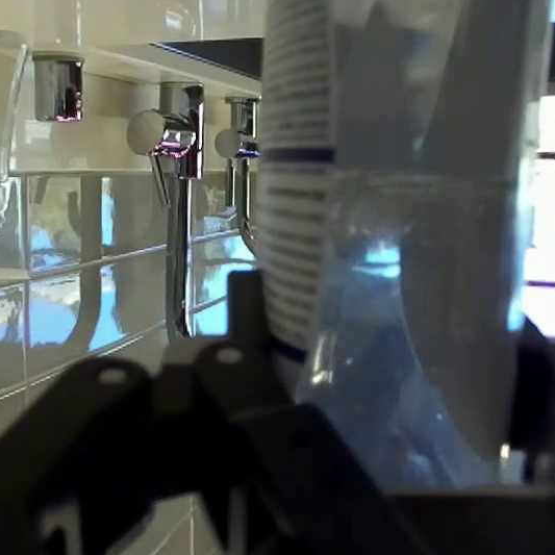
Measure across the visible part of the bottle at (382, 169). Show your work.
Real size ≈ 4.7 cm
Edge pixels: (261, 159), (527, 181)
Size in pixels = √((527 - 261)² + (181 - 159)²) = 267 px
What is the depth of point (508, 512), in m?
0.092
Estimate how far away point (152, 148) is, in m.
0.836
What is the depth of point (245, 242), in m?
1.171
